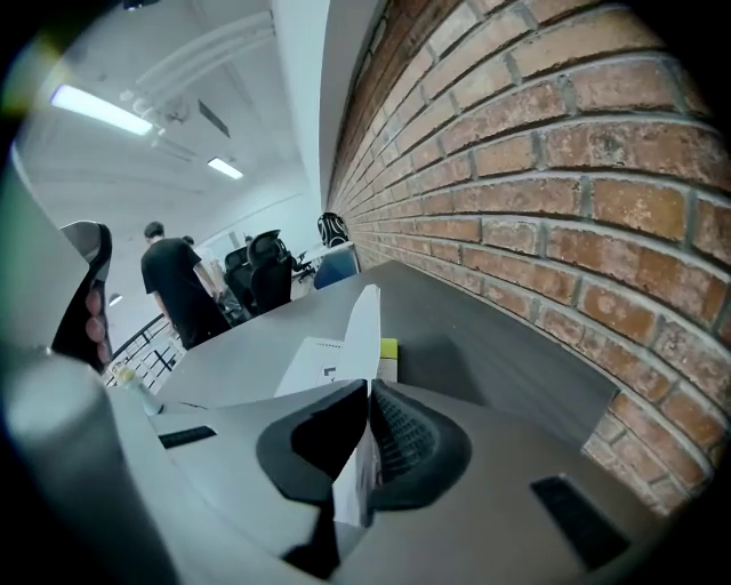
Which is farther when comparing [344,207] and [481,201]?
[344,207]

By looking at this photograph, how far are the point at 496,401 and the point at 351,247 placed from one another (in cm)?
196.3

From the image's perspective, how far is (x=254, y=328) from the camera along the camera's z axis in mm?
607

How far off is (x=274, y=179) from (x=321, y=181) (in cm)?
301.1

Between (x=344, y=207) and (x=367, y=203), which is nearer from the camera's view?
(x=367, y=203)

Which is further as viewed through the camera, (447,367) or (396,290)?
(396,290)

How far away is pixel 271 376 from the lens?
0.333m

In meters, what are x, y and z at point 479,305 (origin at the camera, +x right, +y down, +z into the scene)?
(0.236, 0.030, 0.337)

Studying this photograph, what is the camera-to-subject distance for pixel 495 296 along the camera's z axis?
0.306m

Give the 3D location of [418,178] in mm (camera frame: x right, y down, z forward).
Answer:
(126, -291, 392)

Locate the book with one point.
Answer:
(311, 363)

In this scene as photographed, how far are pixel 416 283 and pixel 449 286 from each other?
0.342 feet

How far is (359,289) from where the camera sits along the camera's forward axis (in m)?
0.616

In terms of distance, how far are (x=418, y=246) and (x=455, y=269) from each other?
17.5cm

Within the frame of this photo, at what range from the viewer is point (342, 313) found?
0.496 m

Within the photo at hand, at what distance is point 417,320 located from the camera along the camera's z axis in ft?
1.201

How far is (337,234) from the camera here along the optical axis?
202.8 cm

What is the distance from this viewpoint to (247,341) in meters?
0.527
